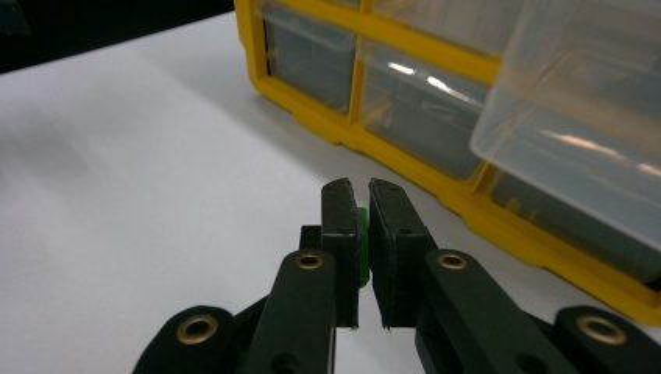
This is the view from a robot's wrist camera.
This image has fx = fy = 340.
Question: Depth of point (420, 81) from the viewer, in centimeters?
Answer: 22.5 centimeters

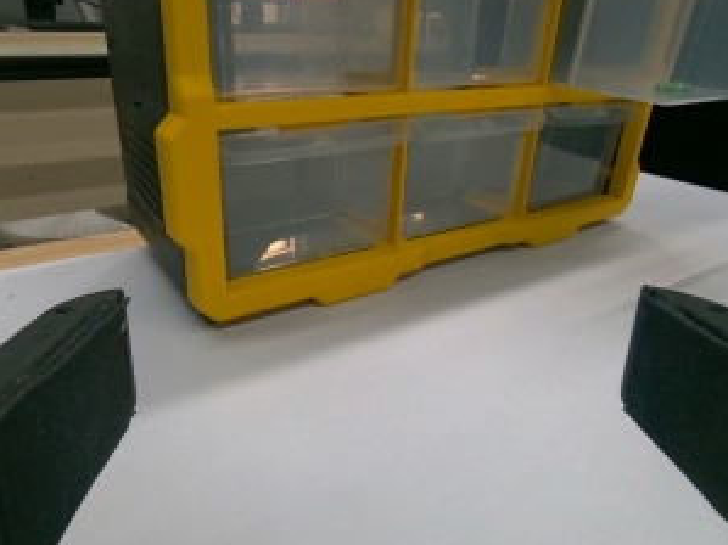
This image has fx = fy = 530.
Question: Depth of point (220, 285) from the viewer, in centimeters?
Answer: 27.2 centimeters

